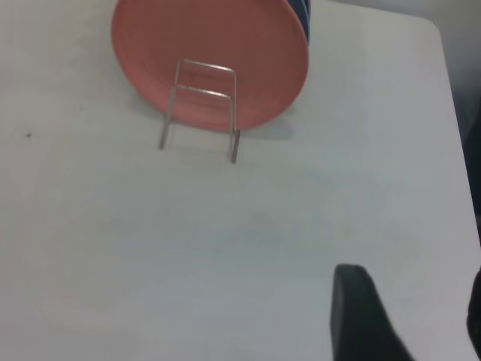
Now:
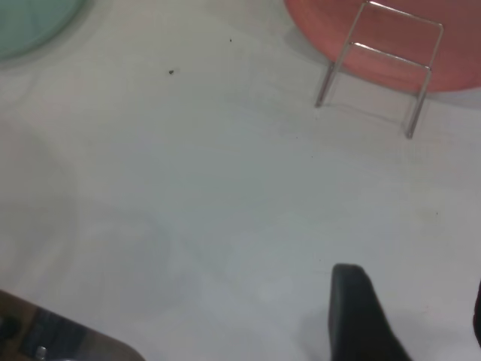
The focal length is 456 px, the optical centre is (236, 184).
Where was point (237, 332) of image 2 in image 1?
[115, 339]
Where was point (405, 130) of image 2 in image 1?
[229, 158]
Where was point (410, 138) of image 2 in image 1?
[234, 162]
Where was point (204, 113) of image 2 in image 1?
[62, 163]
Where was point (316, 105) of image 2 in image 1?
[159, 148]
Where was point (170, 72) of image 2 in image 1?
[28, 135]
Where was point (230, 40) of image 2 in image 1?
[79, 107]
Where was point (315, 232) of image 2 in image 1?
[173, 242]
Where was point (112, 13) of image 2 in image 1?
out of view
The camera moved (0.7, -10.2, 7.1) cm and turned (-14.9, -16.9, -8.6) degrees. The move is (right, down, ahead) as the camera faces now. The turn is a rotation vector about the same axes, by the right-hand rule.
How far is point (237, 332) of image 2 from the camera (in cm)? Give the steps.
In image 1: (115, 339)
Lens distortion: small
With the camera's turn undone = (115, 339) rotated by (14.9, 16.9, 8.6) degrees = (243, 203)
Shift in y = 203 - 332 = -129 px
Pixels from centre = 203 - 184 = 19 px
Depth = (focal length * move down - pixels from centre * move ahead) / shift = (456 * (-10.2) - 19 * 7.1) / (-129) = (-4651.2 - 134.9) / (-129) = -4786.1 / (-129) = 37.1 cm
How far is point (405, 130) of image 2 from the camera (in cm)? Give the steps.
In image 1: (229, 158)
Lens distortion: small
With the camera's turn undone = (229, 158) rotated by (14.9, 16.9, 8.6) degrees = (385, 40)
Shift in y = 40 - 130 = -90 px
Pixels from centre = 40 - 184 = -144 px
Depth = (focal length * move down - pixels from centre * move ahead) / shift = (456 * (-10.2) - (-144) * 7.1) / (-90) = (-4651.2 - (-1022.4)) / (-90) = -3628.8 / (-90) = 40.3 cm
